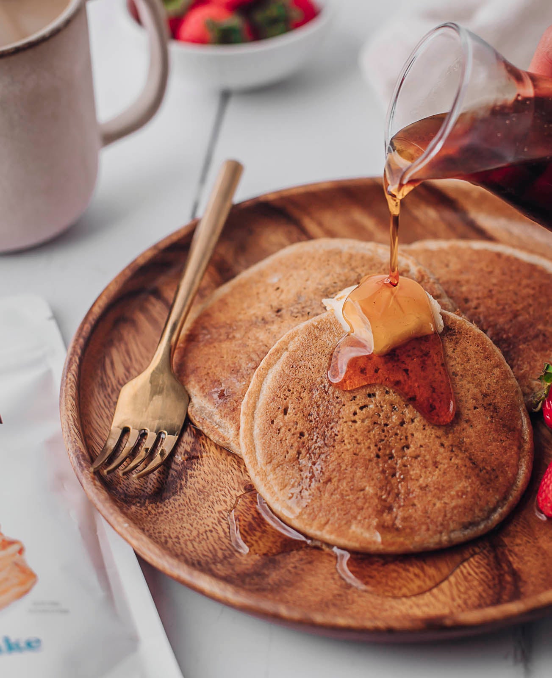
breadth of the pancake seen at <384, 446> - 9.4 cm
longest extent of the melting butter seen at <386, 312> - 3.9 cm
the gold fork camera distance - 36.0 cm
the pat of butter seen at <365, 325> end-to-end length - 4.0 cm
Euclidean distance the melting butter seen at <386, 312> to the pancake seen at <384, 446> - 4.5 cm
